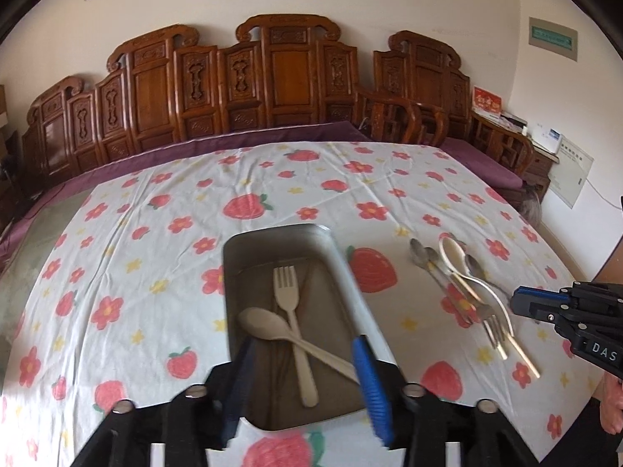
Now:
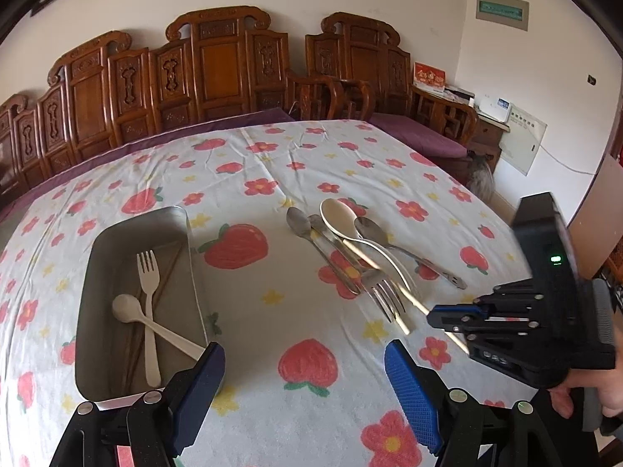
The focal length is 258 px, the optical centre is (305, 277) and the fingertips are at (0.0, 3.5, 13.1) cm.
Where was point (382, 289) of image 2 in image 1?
[491, 322]
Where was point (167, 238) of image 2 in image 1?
[295, 253]
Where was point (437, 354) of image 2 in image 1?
[522, 376]
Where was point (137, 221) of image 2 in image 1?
[270, 233]
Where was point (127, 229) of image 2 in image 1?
[256, 239]
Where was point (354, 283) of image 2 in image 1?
[467, 314]
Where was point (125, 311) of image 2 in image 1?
[266, 328]
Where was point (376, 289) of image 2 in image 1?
[487, 322]
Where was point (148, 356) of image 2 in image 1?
[302, 377]
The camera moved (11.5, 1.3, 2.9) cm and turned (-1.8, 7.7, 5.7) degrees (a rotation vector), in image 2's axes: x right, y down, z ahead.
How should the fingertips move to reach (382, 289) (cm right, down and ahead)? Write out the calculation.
Match in image 1: (491, 322)
Lens distortion: too large to triangulate
Estimated depth: about 24.7 cm
Right of the camera: about 7.6 cm
Down from the camera: about 1.1 cm
From the fingertips = (right, down, depth) - fingertips = (7.6, 1.1, 24.7) - (0.0, 3.5, 13.1) = (7.6, -2.4, 11.6) cm
Would the fingertips close on that exact spot? no
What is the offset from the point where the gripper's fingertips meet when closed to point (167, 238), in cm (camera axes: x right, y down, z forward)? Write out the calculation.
Match in image 1: (295, 253)
Lens distortion: too large to triangulate
Estimated depth: about 28.5 cm
Right of the camera: about -17.3 cm
Down from the camera: about -4.9 cm
From the fingertips = (right, down, depth) - fingertips = (-17.3, -4.9, 28.5) - (0.0, 3.5, 13.1) = (-17.3, -8.4, 15.4) cm
Would the fingertips close on that exact spot? no
